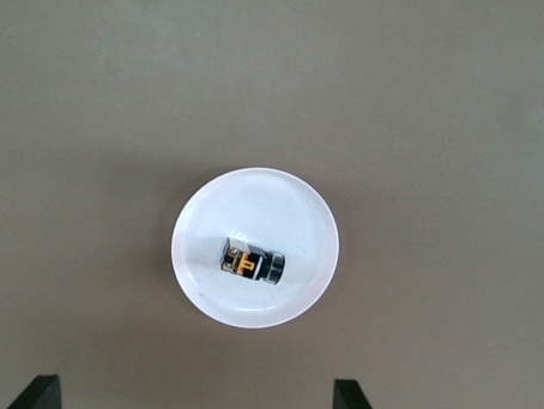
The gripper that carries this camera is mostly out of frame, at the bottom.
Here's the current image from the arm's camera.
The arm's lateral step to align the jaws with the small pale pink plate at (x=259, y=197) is 44 millimeters right.
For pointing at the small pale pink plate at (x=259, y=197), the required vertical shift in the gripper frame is up.
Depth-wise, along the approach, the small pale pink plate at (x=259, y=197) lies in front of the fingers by 354 millimeters.
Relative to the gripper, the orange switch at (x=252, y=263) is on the right.
